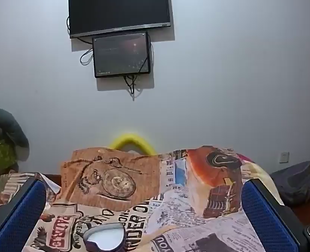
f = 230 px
Determine the distance from the spot at pixel column 100, row 158 to the tin located at column 107, row 242. Report lengths in inches. Just the number.
20.1

how far away is the tin located at column 107, row 242 from the camera in this shot
Report lengths in inches. Just the number.
17.8

Of the spot at pixel column 167, row 65 and the spot at pixel column 270, row 205, which sits deeper in the scene?
spot at pixel column 167, row 65

Depth difference? the spot at pixel column 297, row 164 vs. the spot at pixel column 100, row 158. Report lengths in inches. Just the number.
29.4

What depth would a depth sensor at the camera report for the spot at pixel column 142, row 191? Report lengths in inches. Just the number.
33.2

How far off is the spot at pixel column 287, row 183 from the spot at pixel column 167, row 65? Report lengths in inches. Just the number.
47.4

Depth estimate for the spot at pixel column 287, row 183, please. Report lengths in inches. Just the number.
56.7

